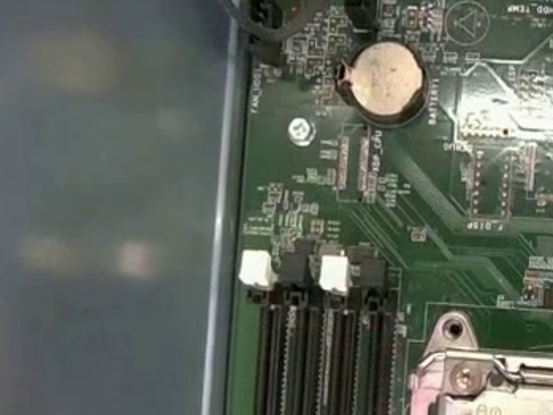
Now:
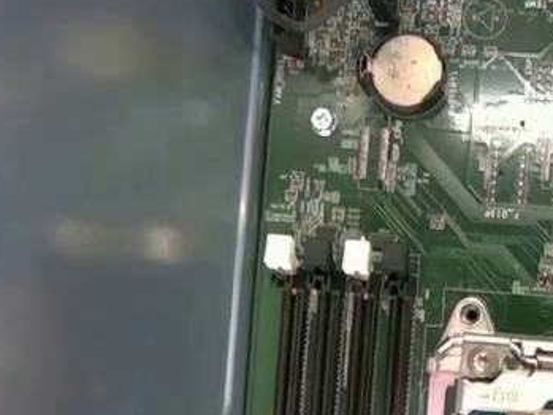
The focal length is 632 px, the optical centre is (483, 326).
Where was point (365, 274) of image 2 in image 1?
[343, 290]
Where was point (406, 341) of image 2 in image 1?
[387, 357]
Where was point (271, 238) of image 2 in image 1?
[247, 253]
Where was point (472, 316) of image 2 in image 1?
[455, 330]
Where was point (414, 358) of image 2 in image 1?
[396, 374]
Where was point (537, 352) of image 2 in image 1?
[522, 368]
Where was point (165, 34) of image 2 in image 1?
[129, 46]
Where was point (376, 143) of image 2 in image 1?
[355, 153]
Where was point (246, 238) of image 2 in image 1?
[222, 252]
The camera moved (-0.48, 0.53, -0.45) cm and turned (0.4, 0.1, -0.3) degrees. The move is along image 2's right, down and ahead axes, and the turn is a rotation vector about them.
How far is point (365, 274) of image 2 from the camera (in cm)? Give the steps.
In image 1: (343, 290)
Lens distortion: small
With the camera's turn undone = (343, 290) rotated by (-0.4, -0.1, 0.3) degrees = (342, 294)
Parallax in x = 342 - 365 = -23 px
Pixels from centre = 342 - 483 = -141 px
Depth = (focal length * move right - pixels from centre * move ahead) / parallax = (632 * (-0.48) - (-141) * (-0.45)) / (-23) = (-303.36 - 63.45) / (-23) = -366.81 / (-23) = 15.9 cm
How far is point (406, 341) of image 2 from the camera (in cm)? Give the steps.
In image 1: (387, 357)
Lens distortion: small
With the camera's turn undone = (387, 357) rotated by (-0.4, -0.1, 0.3) degrees = (386, 361)
Parallax in x = 386 - 406 = -20 px
Pixels from centre = 386 - 483 = -97 px
Depth = (focal length * move right - pixels from centre * move ahead) / parallax = (632 * (-0.48) - (-97) * (-0.45)) / (-20) = (-303.36 - 43.65) / (-20) = -347.01 / (-20) = 17.4 cm
